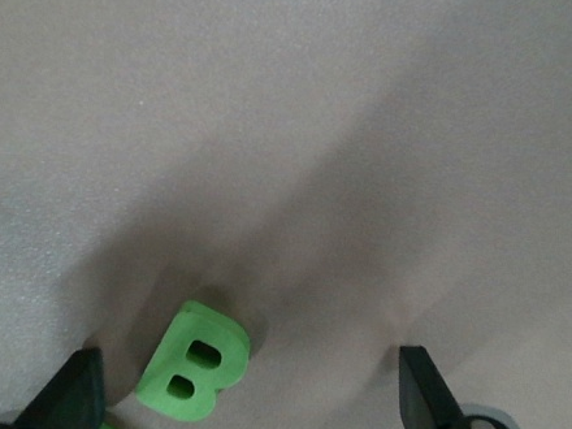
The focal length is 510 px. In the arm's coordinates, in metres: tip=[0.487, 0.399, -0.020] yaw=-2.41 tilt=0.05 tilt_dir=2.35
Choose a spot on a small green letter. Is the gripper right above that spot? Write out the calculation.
Small green letter: at (200, 356)
Going straight down, the gripper lands at: (250, 356)
Gap right in the picture ≈ -0.013 m
Gap up in the picture ≈ 0.011 m
Picture right, in the arm's axes = (cos(yaw), sin(yaw)) = (cos(-2.41), sin(-2.41)) = (-0.744, -0.668)
Picture up, in the arm's axes = (-sin(yaw), cos(yaw)) = (0.668, -0.744)
Move = gap right * picture right + gap up * picture up = -0.013 * (-0.744, -0.668) + 0.011 * (0.668, -0.744) = (0.017, 0.001) m
New position = tip + move = (0.487, 0.399) + (0.017, 0.001) = (0.504, 0.400) m
Length of the move = sqrt(0.017^2 + 0.001^2) = 0.017 m
Lined up (within 0.02 m)? 0.017 < 0.02, so yes
